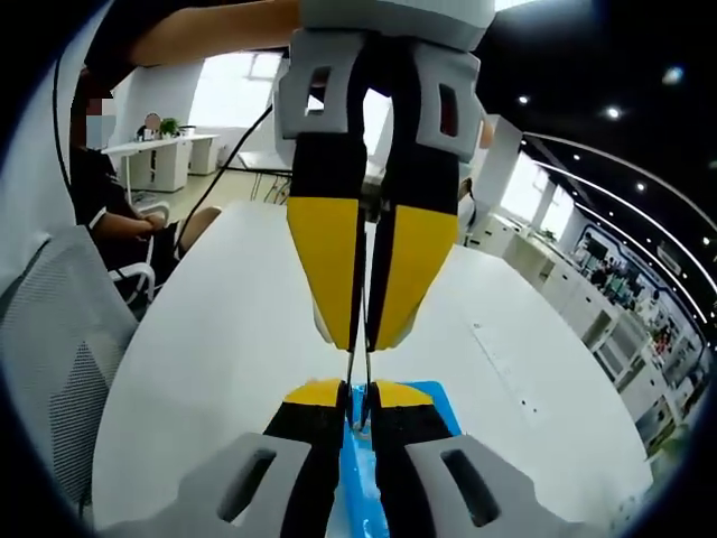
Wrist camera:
[request] Could you tell me how far apart the surface at x=255, y=281 and the tweezers near x=359, y=371 really are? Roughly is fine.
[reply] roughly 223 mm
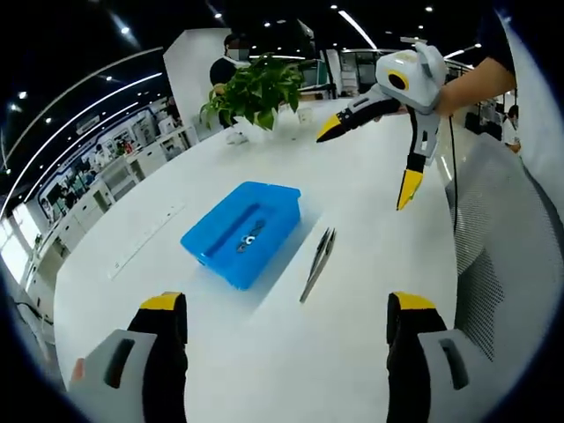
[request] Could you tell me how far apart the blue container near x=244, y=228 and the potted green plant near x=256, y=87 really are? Roughly is fine.
[reply] roughly 437 mm
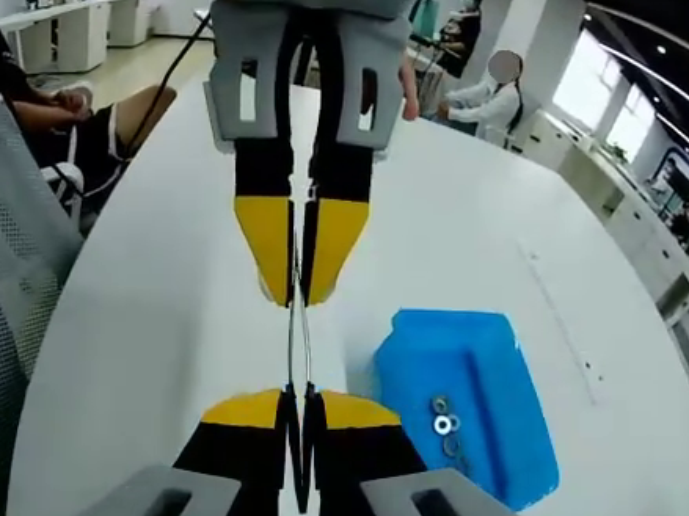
[request] Could you tell me how far apart the container near x=490, y=461 and the surface at x=262, y=203 really are? Roughly is fine.
[reply] roughly 268 mm
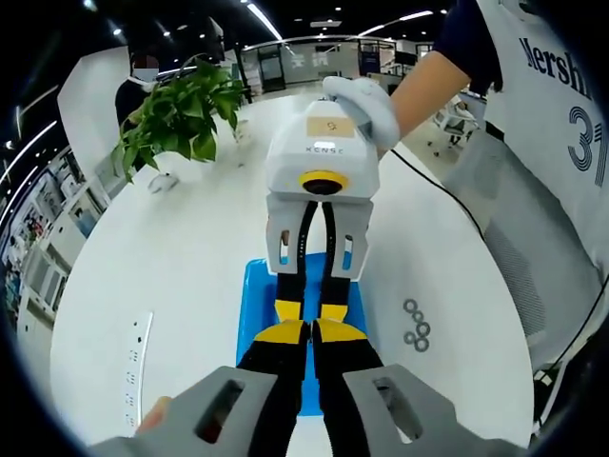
[request] Could you tell me how far apart the surface at x=162, y=128 and the washers near x=422, y=328 really are? Roughly is fine.
[reply] roughly 581 mm
